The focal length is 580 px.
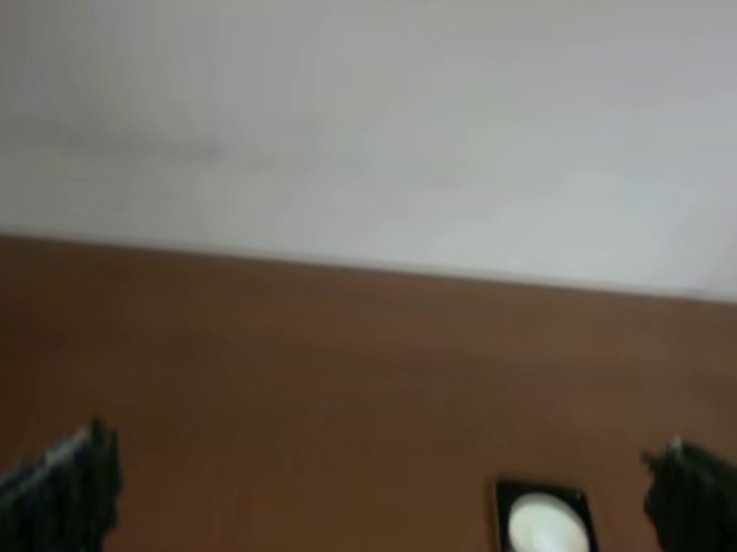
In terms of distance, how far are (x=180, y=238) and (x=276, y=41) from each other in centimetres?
25.7

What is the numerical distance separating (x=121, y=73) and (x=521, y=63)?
408 millimetres

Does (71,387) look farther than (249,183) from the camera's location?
No

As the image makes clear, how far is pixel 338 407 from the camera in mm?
502

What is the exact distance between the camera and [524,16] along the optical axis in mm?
558

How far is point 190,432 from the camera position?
1.525ft

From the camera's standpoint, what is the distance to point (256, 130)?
0.621 m

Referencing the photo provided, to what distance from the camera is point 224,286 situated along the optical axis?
642mm

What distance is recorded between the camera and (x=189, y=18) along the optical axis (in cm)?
56.6

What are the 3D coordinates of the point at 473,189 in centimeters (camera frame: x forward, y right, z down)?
(65.2, 12.0, -9.9)

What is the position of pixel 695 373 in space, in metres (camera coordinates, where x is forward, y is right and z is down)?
(0.589, 0.344, 0.103)

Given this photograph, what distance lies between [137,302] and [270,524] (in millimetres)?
299

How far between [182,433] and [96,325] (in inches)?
6.77

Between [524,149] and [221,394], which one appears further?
[524,149]

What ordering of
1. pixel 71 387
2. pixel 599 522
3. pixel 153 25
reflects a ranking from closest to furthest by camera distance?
1. pixel 599 522
2. pixel 71 387
3. pixel 153 25

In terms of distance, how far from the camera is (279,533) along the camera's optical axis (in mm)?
396

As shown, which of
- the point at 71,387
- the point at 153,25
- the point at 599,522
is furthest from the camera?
the point at 153,25

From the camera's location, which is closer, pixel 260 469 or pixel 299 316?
pixel 260 469

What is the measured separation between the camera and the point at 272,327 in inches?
23.17

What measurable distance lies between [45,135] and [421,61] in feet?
1.339

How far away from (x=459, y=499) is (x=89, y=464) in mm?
385

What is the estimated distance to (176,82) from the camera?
0.597m

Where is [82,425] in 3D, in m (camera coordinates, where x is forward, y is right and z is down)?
(0.461, -0.222, 0.116)
